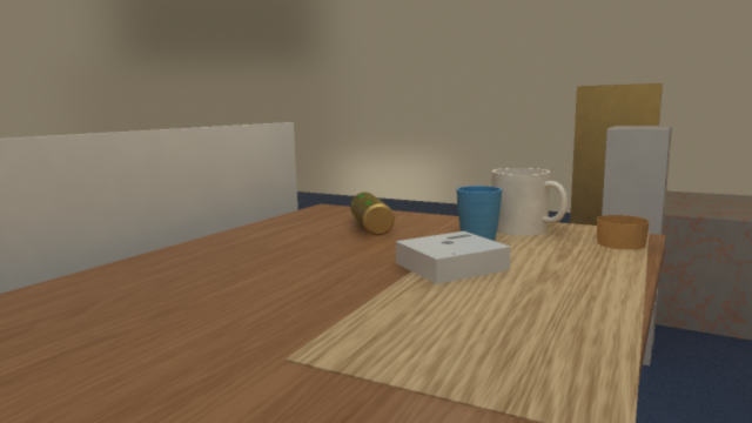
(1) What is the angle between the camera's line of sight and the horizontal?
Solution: 11 deg
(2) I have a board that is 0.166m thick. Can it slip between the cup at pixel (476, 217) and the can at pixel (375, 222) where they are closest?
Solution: no
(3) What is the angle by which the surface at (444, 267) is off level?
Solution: 90 deg
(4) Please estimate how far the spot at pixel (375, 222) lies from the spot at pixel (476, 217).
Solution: 0.167m
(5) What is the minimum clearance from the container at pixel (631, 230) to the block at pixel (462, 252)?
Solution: 0.187m
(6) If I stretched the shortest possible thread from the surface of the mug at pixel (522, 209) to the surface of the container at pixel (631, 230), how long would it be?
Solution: 0.048m
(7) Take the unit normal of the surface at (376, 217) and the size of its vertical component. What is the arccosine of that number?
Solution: 90 deg
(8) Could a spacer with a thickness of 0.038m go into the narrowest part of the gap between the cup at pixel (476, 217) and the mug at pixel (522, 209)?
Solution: no
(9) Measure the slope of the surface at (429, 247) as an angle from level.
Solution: 0 deg
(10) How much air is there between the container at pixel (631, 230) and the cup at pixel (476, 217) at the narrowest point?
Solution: 0.140m
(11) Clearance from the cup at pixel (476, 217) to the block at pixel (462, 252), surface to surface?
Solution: 0.049m
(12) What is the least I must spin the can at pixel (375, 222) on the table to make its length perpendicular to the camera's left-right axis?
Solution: 12 deg
